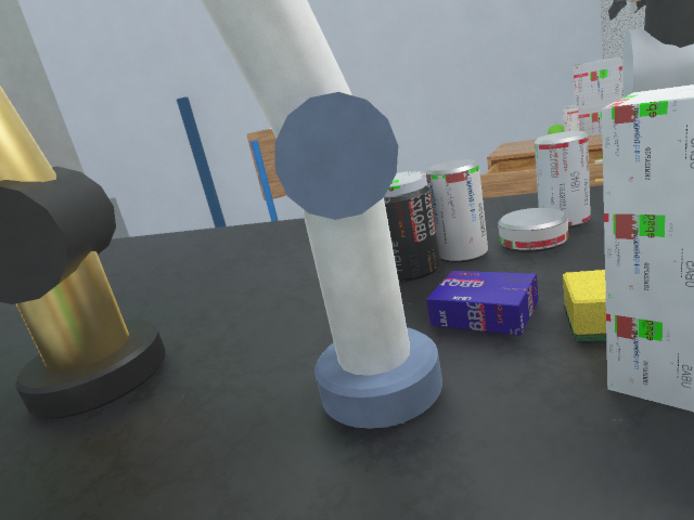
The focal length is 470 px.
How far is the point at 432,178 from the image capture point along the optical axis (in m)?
0.587

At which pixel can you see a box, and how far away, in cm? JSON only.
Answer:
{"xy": [484, 301], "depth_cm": 43.4}

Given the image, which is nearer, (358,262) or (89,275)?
(358,262)

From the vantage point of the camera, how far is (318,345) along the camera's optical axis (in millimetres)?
484

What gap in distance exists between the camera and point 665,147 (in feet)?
0.852

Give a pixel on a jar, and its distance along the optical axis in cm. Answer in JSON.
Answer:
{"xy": [412, 225], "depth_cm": 56.2}

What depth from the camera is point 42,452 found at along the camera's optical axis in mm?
404

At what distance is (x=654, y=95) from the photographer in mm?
277

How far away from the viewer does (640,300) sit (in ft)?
0.980

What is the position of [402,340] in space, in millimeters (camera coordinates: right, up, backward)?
(42, -61, -357)

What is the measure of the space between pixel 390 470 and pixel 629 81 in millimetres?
615

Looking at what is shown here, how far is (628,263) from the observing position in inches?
11.63

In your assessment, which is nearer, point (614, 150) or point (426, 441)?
point (614, 150)

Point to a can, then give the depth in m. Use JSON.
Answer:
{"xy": [458, 210], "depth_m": 0.584}

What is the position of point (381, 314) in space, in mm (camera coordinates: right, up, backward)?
(24, -39, -338)

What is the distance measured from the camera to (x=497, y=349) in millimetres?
413

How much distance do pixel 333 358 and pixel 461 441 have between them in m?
0.118

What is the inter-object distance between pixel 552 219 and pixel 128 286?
2.204ft

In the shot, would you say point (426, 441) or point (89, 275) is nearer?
point (426, 441)

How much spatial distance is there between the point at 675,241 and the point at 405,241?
1.043ft
